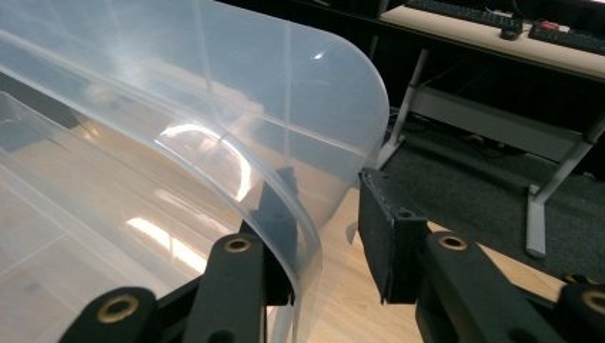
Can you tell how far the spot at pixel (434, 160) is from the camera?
Maybe 1736 mm.

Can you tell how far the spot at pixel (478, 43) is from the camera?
Maybe 928 mm.

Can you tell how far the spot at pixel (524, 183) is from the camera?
Maybe 1663 mm.

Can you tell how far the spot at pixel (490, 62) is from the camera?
Maybe 899 mm.

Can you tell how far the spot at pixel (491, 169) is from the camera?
Maybe 1738 mm.

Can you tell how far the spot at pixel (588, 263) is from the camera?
Maybe 1290 mm.

